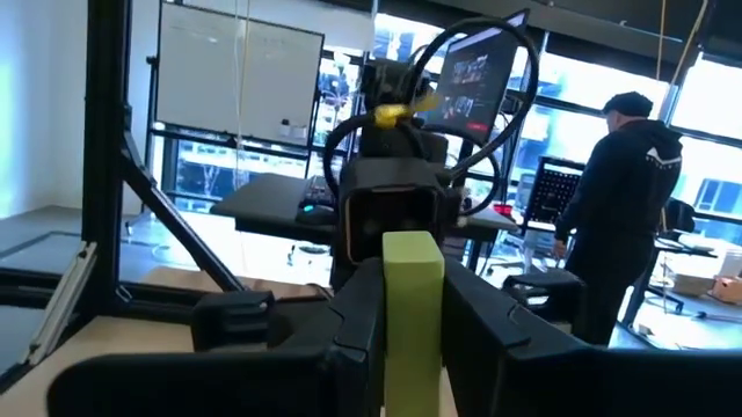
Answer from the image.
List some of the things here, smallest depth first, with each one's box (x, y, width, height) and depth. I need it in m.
1. black desk: [211, 174, 307, 94], 1.031 m
2. whiteboard: [155, 3, 168, 142], 2.865 m

